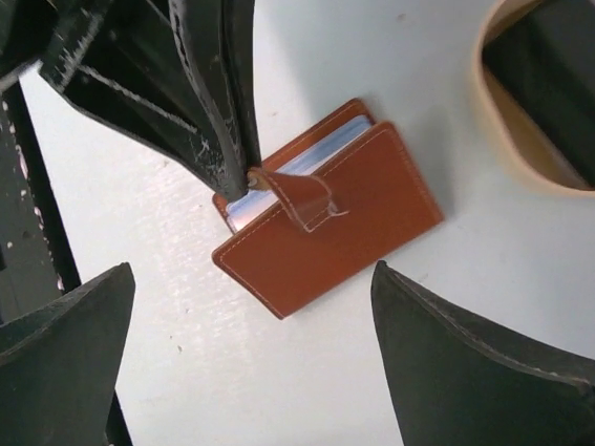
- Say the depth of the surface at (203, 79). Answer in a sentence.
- I'd say 13 cm.
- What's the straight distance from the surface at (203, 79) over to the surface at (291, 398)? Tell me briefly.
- 20 cm
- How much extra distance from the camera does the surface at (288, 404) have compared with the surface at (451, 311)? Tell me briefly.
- About 16 cm.
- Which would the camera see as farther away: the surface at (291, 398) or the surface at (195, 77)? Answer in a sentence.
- The surface at (291, 398) is deeper.
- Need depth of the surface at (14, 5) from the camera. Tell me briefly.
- 11 cm or so.
